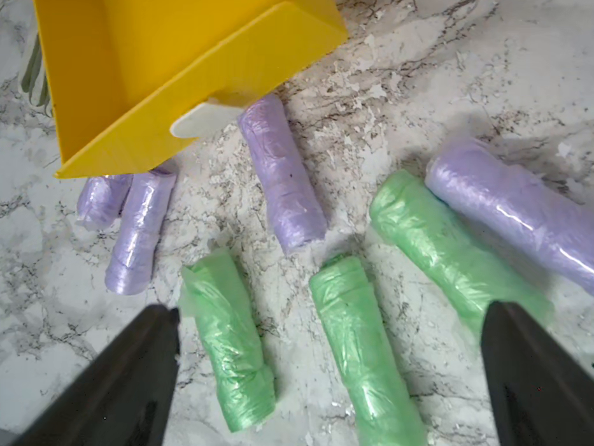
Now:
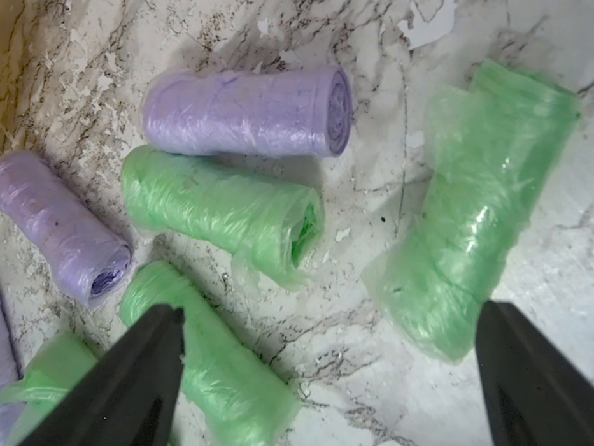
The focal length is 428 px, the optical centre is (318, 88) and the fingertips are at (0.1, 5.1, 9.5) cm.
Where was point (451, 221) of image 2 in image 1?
out of view
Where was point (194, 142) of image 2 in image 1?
[475, 208]
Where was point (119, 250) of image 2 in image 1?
[323, 225]
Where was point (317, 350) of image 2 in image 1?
[462, 418]
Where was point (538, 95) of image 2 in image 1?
out of view
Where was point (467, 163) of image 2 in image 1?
out of view
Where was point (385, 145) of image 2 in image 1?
out of view
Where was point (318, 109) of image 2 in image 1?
out of view
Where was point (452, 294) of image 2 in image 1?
out of view
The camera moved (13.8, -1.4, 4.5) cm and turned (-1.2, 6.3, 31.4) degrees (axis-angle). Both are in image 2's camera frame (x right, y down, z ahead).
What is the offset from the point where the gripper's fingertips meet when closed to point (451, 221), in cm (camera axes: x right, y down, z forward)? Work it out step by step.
Match in image 1: out of view, so can't triangulate
Estimated depth ≈ 15.4 cm
Right of the camera ≈ 4.8 cm
Down from the camera ≈ 4.5 cm
From the fingertips = (right, down, depth) - fingertips = (4.8, 4.5, 15.4) - (0.1, 5.1, 9.5) = (4.7, -0.6, 5.9) cm
Between the fingers? no
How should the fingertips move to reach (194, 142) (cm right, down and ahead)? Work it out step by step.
Match in image 1: (475, 208)
Lens distortion: small
With the camera's turn undone = (475, 208) rotated by (1.2, -6.3, -31.4) degrees = (460, 112)
Parallax in x = 460 - 194 = 266 px
Pixels from centre = 460 - 318 = 142 px
Depth = (focal length * move right - pixels from centre * move ahead) / parallax = (428 * 13.8 - 142 * 4.5) / 266 = (5906.4 - 639) / 266 = 5267.4 / 266 = 19.8 cm
Right of the camera ≈ -5.7 cm
Down from the camera ≈ 2.3 cm
From the fingertips = (right, down, depth) - fingertips = (-5.7, 2.3, 19.8) - (0.1, 5.1, 9.5) = (-5.8, -2.8, 10.3) cm
Between the fingers? no
